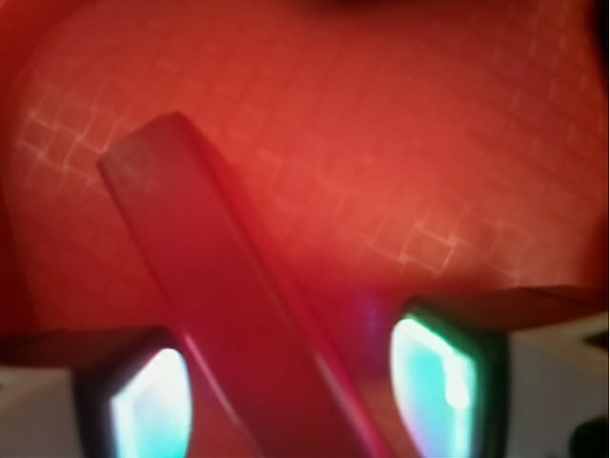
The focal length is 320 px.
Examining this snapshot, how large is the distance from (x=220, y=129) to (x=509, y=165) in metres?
0.07

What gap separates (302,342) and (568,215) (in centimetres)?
7.1

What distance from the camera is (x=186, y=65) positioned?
7.2 cm

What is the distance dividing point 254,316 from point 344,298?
3.1 cm

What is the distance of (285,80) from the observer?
72 mm

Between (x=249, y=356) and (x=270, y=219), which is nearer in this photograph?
(x=249, y=356)

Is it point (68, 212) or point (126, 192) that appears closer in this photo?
point (126, 192)

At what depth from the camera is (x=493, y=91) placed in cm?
7.0

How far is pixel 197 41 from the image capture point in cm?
7.3

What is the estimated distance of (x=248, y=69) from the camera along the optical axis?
7.2 cm

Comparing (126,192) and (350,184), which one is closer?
(126,192)

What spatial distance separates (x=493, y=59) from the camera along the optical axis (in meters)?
0.07

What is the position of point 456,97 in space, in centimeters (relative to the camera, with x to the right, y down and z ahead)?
(3.8, -3.1, 7.0)

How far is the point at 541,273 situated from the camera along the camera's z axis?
67mm

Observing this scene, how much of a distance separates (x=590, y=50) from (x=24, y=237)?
151 mm

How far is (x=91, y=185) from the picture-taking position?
0.07 meters

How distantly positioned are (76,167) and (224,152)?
0.04 metres

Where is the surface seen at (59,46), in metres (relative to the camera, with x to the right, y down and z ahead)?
(-0.059, -0.048, 0.074)

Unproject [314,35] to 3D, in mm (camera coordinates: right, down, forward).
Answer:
(6, -46, 72)

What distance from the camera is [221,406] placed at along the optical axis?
2.66 inches

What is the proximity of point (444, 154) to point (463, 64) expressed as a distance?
0.02 meters
